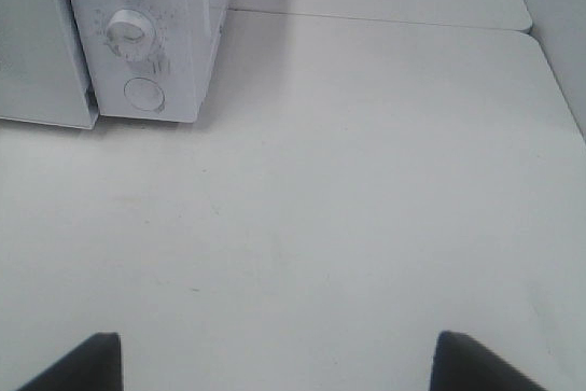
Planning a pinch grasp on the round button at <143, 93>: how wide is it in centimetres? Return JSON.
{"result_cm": 3.7}

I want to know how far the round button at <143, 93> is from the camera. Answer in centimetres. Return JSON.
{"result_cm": 49.3}

